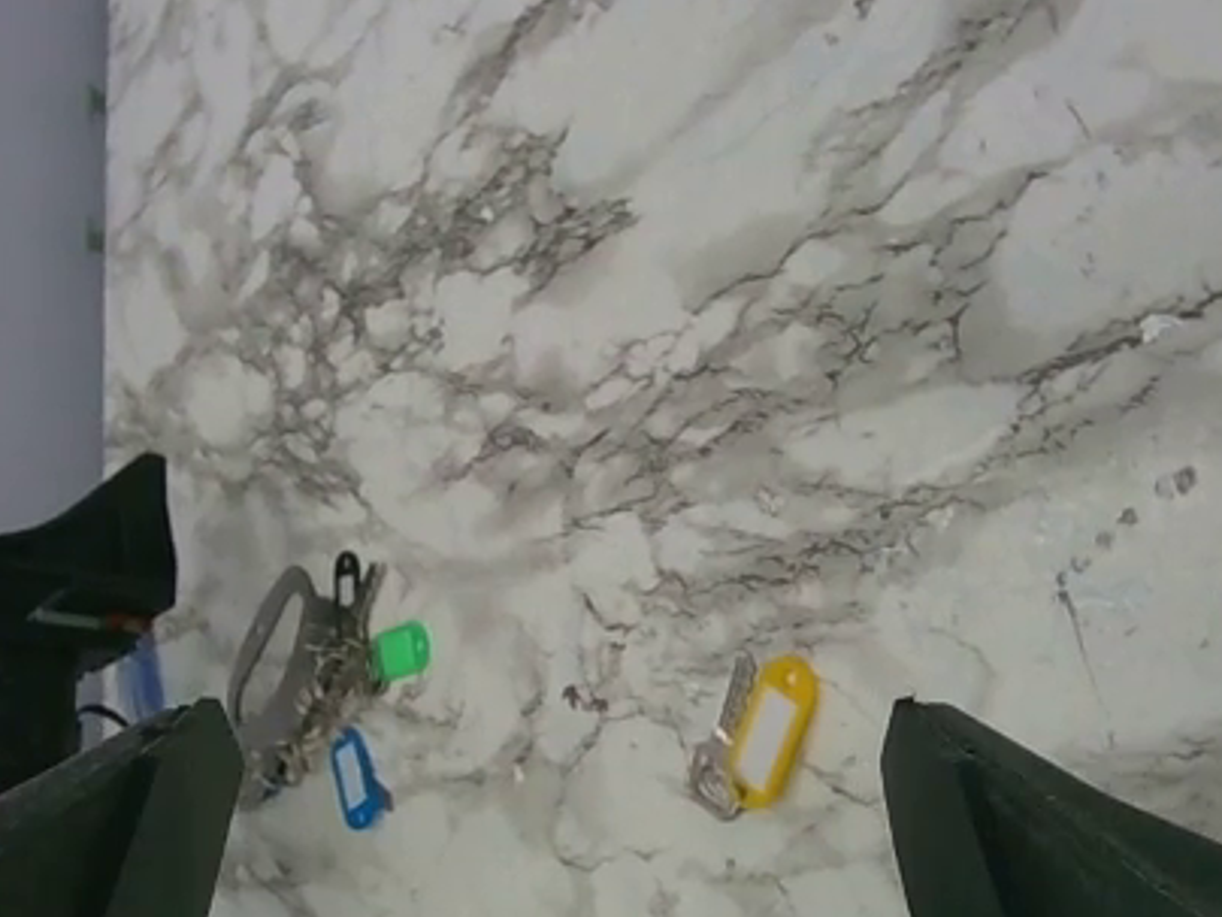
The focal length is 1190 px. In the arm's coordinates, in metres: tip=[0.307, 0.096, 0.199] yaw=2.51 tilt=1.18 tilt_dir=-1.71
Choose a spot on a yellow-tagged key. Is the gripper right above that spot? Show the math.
Yellow-tagged key: at (766, 733)
Where the gripper would land: (1195, 696)
Offset right in the image ~ -0.126 m
Offset up in the image ~ -0.011 m
Image right, in the arm's axes = (cos(yaw), sin(yaw)) = (cos(2.51), sin(2.51)) = (-0.807, 0.590)
Image up, in the arm's axes = (-sin(yaw), cos(yaw)) = (-0.590, -0.807)
Move = offset right * image right + offset up * image up = -0.126 * (-0.807, 0.590) + (-0.011) * (-0.590, -0.807) = (0.108, -0.065) m
Goal = tip + move = (0.307, 0.096) + (0.108, -0.065) = (0.415, 0.031) m
Distance to move = sqrt(0.108**2 + (-0.065)**2) = 0.126 m
Lined up (within 0.02 m)? 0.126 >= 0.02, so no
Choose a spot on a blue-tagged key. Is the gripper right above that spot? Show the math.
Blue-tagged key: at (364, 800)
Where the gripper would land: (1195, 696)
Offset right in the image ~ -0.369 m
Offset up in the image ~ -0.048 m
Image right, in the arm's axes = (cos(yaw), sin(yaw)) = (cos(2.51), sin(2.51)) = (-0.807, 0.590)
Image up, in the arm's axes = (-sin(yaw), cos(yaw)) = (-0.590, -0.807)
Move = offset right * image right + offset up * image up = -0.369 * (-0.807, 0.590) + (-0.048) * (-0.590, -0.807) = (0.326, -0.179) m
Goal = tip + move = (0.307, 0.096) + (0.326, -0.179) = (0.633, -0.083) m
Distance to move = sqrt(0.326**2 + (-0.179)**2) = 0.372 m
Lined up (within 0.02 m)? 0.372 >= 0.02, so no
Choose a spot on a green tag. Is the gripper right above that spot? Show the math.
Green tag: at (403, 643)
Where the gripper would land: (1195, 696)
Offset right in the image ~ -0.336 m
Offset up in the image ~ 0.022 m
Image right, in the arm's axes = (cos(yaw), sin(yaw)) = (cos(2.51), sin(2.51)) = (-0.807, 0.590)
Image up, in the arm's axes = (-sin(yaw), cos(yaw)) = (-0.590, -0.807)
Move = offset right * image right + offset up * image up = -0.336 * (-0.807, 0.590) + 0.022 * (-0.590, -0.807) = (0.258, -0.216) m
Goal = tip + move = (0.307, 0.096) + (0.258, -0.216) = (0.565, -0.120) m
Distance to move = sqrt(0.258**2 + (-0.216)**2) = 0.336 m
Lined up (within 0.02 m)? 0.336 >= 0.02, so no
